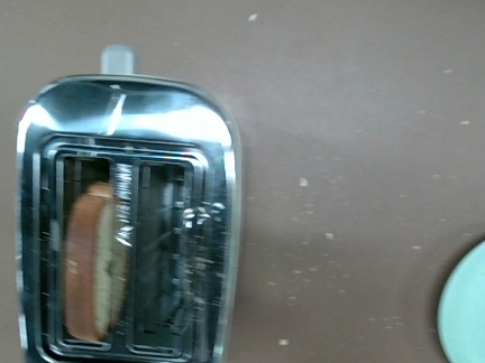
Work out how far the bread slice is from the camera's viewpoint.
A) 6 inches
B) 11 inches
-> B)
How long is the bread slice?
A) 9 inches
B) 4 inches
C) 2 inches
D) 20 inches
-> B)
